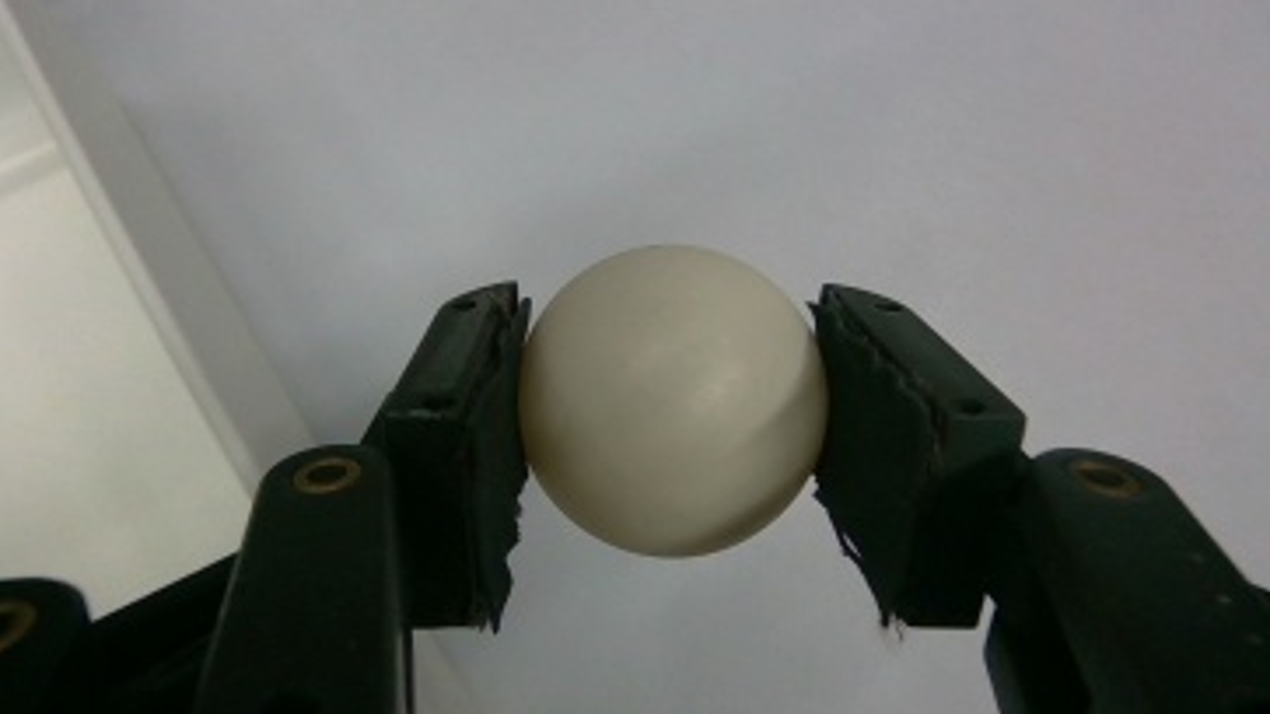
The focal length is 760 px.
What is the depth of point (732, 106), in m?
0.252
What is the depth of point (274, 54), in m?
0.251
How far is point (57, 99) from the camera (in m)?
0.131
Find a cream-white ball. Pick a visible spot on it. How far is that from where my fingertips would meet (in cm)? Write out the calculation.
Where the fingertips would meet: at (663, 372), depth ≈ 11.4 cm
Cream-white ball: at (673, 372), depth ≈ 7.5 cm
Forward = object depth - fingertip depth = 7.5 - 11.4 = -3.9 cm
Right of the fingertips ≈ -0.2 cm
Down from the fingertips ≈ -0.3 cm
Distance = √(forward² + right² + down²) = √((-3.9)² + (-0.2)² + (-0.3)²) = 3.9 cm
